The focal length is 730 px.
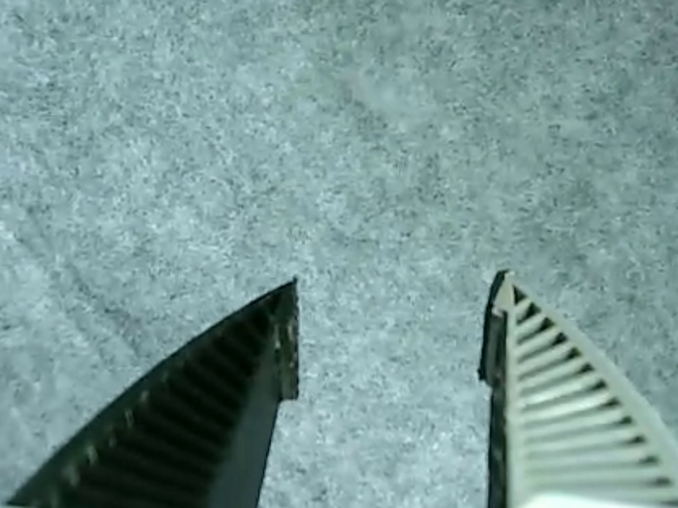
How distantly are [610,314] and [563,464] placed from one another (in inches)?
4.92

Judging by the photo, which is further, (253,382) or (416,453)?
(416,453)

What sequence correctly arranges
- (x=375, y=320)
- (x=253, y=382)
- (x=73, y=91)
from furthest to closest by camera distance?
1. (x=375, y=320)
2. (x=73, y=91)
3. (x=253, y=382)

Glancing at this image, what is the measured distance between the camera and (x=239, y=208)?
17.3 cm

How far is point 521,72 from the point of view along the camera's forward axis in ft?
0.618

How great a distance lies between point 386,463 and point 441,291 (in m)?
0.045

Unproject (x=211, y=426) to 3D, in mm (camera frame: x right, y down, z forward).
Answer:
(-17, 23, 99)

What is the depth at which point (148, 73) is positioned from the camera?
165 millimetres

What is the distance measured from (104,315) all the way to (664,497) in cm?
12.4

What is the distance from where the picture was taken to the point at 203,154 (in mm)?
170

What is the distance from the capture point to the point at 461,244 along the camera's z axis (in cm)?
18.8

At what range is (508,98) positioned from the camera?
0.617 ft

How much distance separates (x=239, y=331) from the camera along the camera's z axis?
0.118 metres

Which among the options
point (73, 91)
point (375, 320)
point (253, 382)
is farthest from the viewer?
point (375, 320)

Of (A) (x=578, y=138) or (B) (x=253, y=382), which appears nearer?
(B) (x=253, y=382)

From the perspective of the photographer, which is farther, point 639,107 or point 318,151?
point 639,107

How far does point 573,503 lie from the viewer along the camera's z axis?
79mm

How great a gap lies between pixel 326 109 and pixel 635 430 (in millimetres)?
109

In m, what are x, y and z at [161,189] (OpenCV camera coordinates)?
(-0.041, -0.015, 0.168)

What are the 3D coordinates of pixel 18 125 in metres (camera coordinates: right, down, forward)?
(-0.070, -0.028, 0.159)

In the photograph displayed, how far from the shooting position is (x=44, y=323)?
165 mm

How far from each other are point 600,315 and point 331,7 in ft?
0.357

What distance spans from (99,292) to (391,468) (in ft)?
0.276
